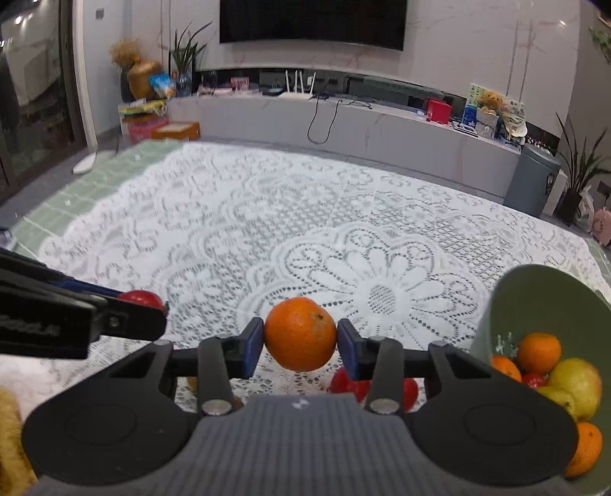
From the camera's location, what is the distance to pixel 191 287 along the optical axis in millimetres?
267

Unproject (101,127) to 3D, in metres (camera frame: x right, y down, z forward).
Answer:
(-1.900, -1.233, 2.032)

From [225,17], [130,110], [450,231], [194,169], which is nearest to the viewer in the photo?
[450,231]

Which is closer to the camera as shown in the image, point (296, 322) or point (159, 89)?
point (296, 322)

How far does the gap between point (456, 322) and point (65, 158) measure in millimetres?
2983

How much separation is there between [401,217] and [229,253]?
23.3cm

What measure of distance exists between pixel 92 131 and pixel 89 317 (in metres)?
2.90

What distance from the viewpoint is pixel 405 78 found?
4.723 feet

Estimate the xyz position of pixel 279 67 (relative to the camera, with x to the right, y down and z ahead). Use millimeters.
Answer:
(-146, -1295, 1644)

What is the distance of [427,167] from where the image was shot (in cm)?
151.5

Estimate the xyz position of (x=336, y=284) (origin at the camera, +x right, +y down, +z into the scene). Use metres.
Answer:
(0.034, 0.027, 0.278)

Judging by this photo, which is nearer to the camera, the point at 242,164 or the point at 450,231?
the point at 450,231

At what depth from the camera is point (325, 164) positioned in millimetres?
502

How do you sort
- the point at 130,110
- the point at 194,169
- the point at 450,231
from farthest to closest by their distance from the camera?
the point at 130,110 → the point at 194,169 → the point at 450,231

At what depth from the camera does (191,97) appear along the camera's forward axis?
1.74 meters

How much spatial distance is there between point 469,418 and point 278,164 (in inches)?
19.54

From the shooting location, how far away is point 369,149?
1579 millimetres

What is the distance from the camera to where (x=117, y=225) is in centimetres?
34.1

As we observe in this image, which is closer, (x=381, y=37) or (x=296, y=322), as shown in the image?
(x=296, y=322)

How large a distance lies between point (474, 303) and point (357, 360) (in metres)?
0.23

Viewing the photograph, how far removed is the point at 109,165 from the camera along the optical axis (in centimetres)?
51.8

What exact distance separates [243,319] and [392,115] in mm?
1547

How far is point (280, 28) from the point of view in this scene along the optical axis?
138.7 cm
